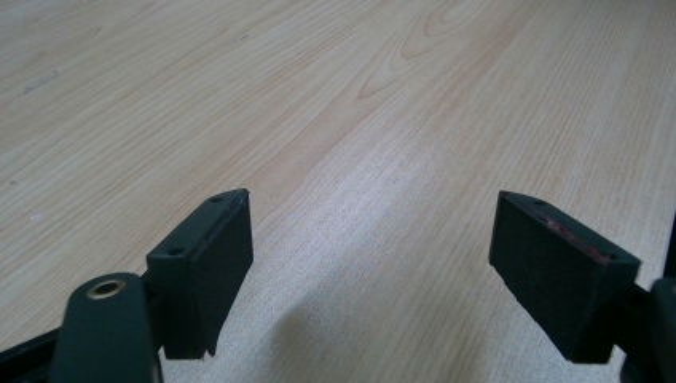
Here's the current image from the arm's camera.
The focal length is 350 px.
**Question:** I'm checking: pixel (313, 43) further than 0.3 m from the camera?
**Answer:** no

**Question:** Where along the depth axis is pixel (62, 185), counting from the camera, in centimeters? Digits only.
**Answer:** 16.0

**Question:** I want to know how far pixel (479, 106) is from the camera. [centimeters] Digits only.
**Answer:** 17.6

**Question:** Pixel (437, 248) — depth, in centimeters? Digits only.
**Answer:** 12.9

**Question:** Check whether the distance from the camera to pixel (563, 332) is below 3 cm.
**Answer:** no

